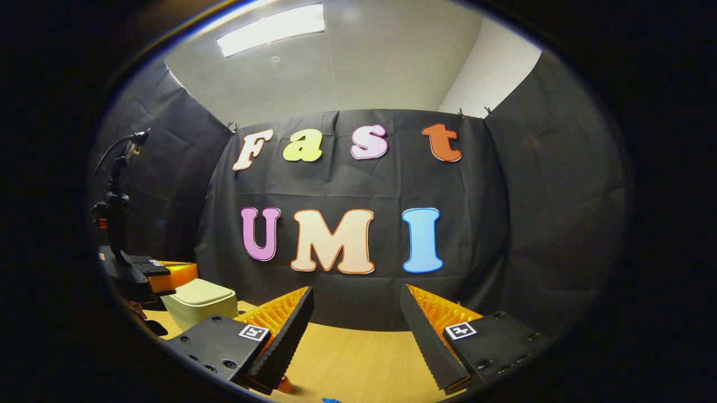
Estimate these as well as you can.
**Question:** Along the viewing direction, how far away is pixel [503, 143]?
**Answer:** 660 millimeters.

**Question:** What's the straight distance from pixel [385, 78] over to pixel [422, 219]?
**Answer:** 2168 millimeters.

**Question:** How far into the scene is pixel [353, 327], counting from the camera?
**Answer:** 620 millimeters.

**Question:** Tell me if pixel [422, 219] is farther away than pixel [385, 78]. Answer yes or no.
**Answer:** No.

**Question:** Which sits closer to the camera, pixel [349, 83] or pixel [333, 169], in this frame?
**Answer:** Pixel [333, 169].

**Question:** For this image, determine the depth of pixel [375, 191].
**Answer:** 791 millimeters.

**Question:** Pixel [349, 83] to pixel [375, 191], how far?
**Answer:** 2053 millimeters.

